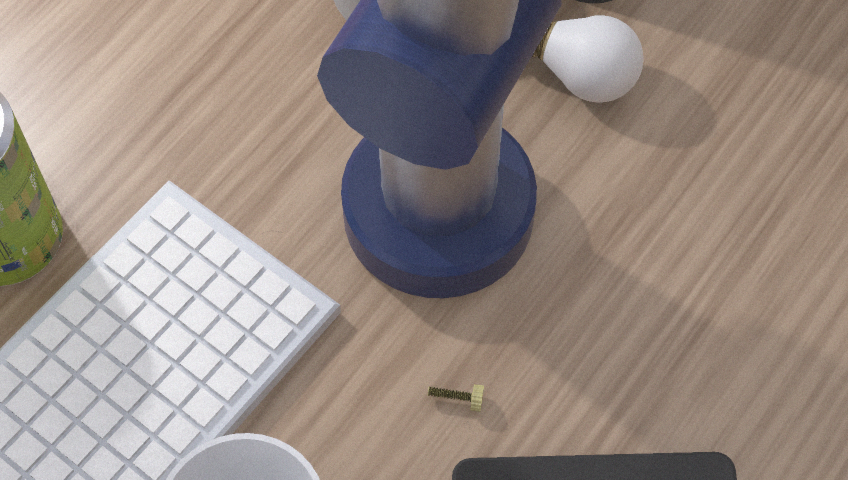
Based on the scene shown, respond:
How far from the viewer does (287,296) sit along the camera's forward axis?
0.813 meters

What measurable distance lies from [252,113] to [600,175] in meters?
0.214

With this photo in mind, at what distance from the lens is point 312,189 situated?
2.835 ft

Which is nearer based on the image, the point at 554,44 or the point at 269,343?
the point at 269,343

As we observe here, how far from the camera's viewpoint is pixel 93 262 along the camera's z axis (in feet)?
2.710

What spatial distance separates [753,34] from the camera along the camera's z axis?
0.915m

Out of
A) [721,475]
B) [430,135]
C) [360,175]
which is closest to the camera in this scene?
[430,135]

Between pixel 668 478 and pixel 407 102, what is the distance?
25.5 cm

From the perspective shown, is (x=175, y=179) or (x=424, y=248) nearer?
(x=424, y=248)

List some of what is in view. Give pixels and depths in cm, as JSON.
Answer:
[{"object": "bulb", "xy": [593, 56], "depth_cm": 85.1}]

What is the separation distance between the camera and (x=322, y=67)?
68.1cm

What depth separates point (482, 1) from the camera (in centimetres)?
61.9

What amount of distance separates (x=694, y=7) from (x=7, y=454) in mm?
494

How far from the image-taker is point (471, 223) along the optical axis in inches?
31.80

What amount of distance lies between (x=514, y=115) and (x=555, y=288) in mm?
118

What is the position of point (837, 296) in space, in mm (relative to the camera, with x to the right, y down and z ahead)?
(235, 32, 831)

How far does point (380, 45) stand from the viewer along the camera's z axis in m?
0.648

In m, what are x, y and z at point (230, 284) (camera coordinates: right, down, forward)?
(-0.108, 0.025, 0.816)
